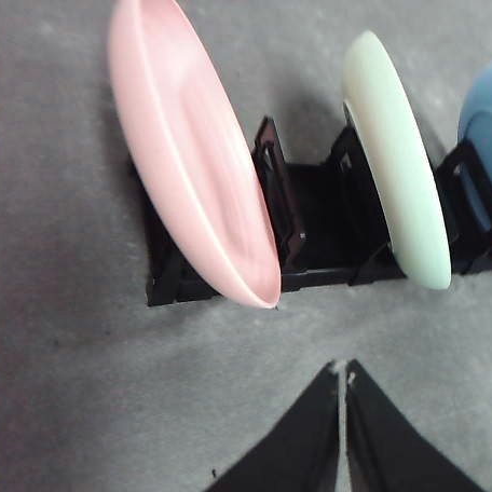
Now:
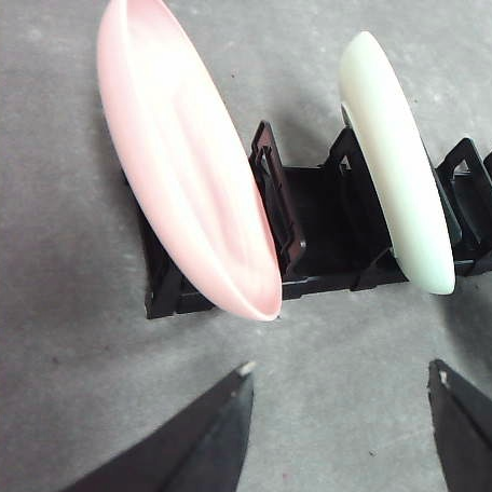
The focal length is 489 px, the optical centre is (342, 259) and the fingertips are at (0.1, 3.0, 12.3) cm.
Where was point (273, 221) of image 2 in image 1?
[273, 214]
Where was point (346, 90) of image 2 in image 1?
[349, 89]
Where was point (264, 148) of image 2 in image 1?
[267, 143]
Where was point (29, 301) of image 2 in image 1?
[32, 285]
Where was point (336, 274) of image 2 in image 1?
[334, 268]
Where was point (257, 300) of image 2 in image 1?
[258, 290]
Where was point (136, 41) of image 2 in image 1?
[149, 39]
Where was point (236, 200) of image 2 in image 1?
[238, 192]
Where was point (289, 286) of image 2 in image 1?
[288, 278]
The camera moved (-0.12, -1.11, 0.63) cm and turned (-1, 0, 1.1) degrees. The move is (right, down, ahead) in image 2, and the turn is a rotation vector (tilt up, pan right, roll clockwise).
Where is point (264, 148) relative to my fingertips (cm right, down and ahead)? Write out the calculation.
Match in image 1: (267, 143)
Lens distortion: small
With the camera's turn undone = (267, 143) rotated by (1, 0, -1.1) degrees = (264, 135)
Disparity in y = 135 - 148 = -13 px
Pixels from centre = 135 - 259 = -124 px
Depth = (focal length × move down - pixels from centre × move ahead) / disparity = (489 × (-1.11) - (-124) × 0.63) / (-13) = (-542.79 - (-78.12)) / (-13) = -464.67 / (-13) = 35.7 cm
Right of the camera = (x - centre x) × depth / focal length = (264 - 342) × 35.7 / 489 = -5.7 cm
Down from the camera = (y - centre y) × depth / focal length = (148 - 259) × 35.7 / 489 = -8.1 cm
From the fingertips = (right, down, depth) - fingertips = (-5.7, -8.1, 35.7) - (0.1, 3.0, 12.3) = (-5.8, -11.1, 23.4) cm
Would the fingertips close on that exact spot? no
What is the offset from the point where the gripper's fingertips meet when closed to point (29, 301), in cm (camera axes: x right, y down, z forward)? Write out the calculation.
Match in image 1: (32, 285)
Lens distortion: small
With the camera's turn undone = (32, 285) rotated by (1, 0, -1.1) degrees = (33, 282)
Disparity in y = 282 - 301 = -19 px
Pixels from centre = 282 - 259 = 23 px
Depth = (focal length × move down - pixels from centre × move ahead) / disparity = (489 × (-1.11) - 23 × 0.63) / (-19) = (-542.79 - 14.49) / (-19) = -557.28 / (-19) = 29.3 cm
Right of the camera = (x - centre x) × depth / focal length = (29 - 342) × 29.3 / 489 = -18.8 cm
Down from the camera = (y - centre y) × depth / focal length = (301 - 259) × 29.3 / 489 = 2.5 cm
From the fingertips = (right, down, depth) - fingertips = (-18.8, 2.5, 29.3) - (0.1, 3.0, 12.3) = (-18.9, -0.5, 17.0) cm
Would the fingertips close on that exact spot? no
